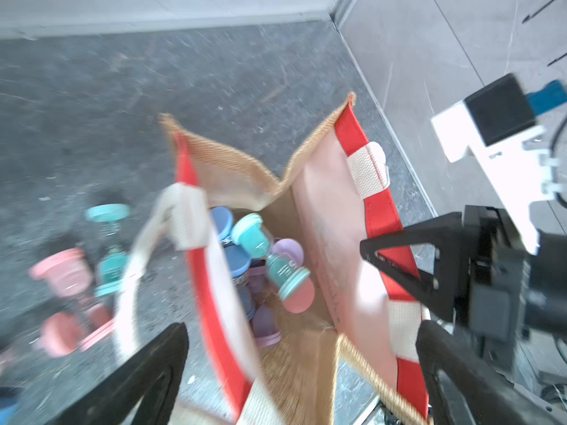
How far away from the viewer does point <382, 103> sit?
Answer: 0.620m
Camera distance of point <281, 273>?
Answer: 0.268m
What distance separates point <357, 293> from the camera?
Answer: 0.217m
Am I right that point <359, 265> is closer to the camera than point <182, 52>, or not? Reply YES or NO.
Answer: YES
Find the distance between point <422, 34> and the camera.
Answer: 0.479m
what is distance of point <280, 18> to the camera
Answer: 0.533m
